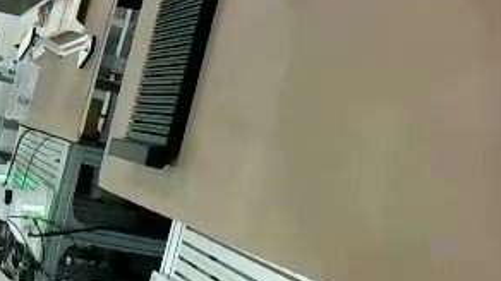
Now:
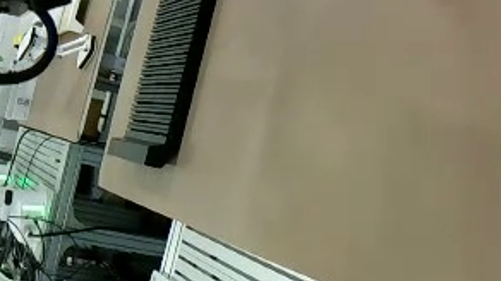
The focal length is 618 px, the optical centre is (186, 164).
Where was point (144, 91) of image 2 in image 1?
[145, 92]
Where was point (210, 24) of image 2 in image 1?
[211, 25]
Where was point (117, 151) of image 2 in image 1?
[117, 151]
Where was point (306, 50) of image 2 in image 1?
[307, 51]
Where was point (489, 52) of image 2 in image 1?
[491, 54]
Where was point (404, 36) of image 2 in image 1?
[405, 38]
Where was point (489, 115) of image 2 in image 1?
[491, 117]
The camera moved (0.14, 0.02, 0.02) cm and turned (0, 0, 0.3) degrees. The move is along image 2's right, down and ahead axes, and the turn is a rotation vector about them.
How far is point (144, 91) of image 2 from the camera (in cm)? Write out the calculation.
In image 1: (145, 92)
Lens distortion: small
Corrected for the turn = (145, 92) rotated by (0, 0, -0.3) degrees = (145, 92)
Shift in x = 145 − 144 = 1 px, too small to triangulate
Depth ≈ 101.5 cm
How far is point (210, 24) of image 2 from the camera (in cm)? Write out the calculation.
In image 1: (211, 25)
Lens distortion: small
Corrected for the turn = (211, 25) rotated by (0, 0, -0.3) degrees = (210, 25)
Shift in y = 25 − 24 = 1 px, too small to triangulate
Depth ≈ 90.7 cm
